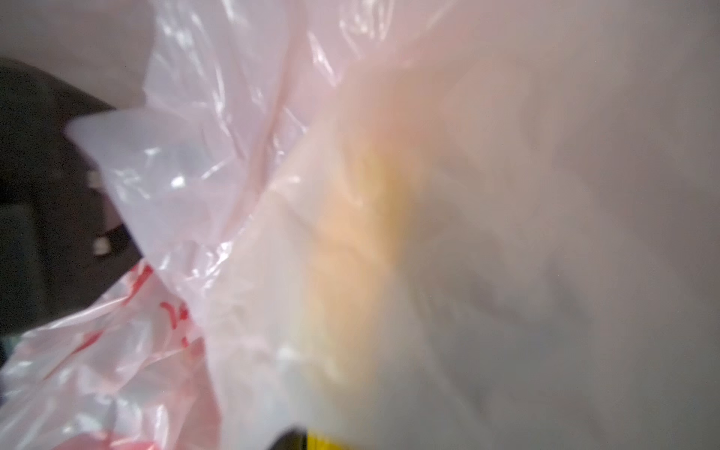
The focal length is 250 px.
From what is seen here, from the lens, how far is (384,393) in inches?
2.84

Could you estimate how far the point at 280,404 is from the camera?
12.0 cm

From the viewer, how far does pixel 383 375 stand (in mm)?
133

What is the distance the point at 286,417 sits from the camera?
0.064 m

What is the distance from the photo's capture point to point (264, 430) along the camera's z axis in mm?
115

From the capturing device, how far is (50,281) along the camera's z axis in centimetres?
7.6

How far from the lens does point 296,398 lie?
0.076 metres
